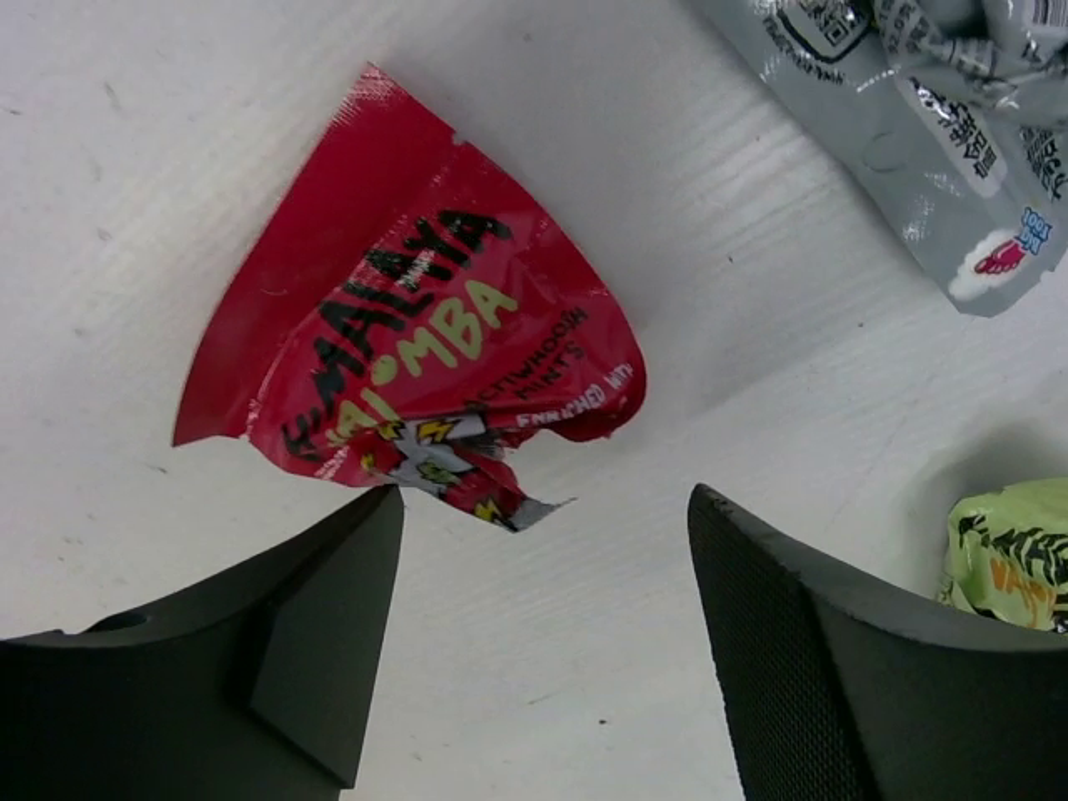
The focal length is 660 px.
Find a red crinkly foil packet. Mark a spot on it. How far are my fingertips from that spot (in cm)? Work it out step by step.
Where the fingertips would meet: pixel (541, 490), depth ~ 14.9 cm
Red crinkly foil packet: pixel (409, 324), depth ~ 13.0 cm
Forward = object depth - fingertip depth = 13.0 - 14.9 = -1.9 cm
Right of the fingertips ~ -2.6 cm
Down from the fingertips ~ -3.5 cm
Straight-line distance = sqrt(forward**2 + right**2 + down**2) = sqrt((-1.9)**2 + (-2.6)**2 + (-3.5)**2) = 4.8 cm
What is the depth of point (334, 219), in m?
0.129
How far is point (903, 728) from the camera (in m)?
0.063
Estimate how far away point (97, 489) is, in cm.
17.4
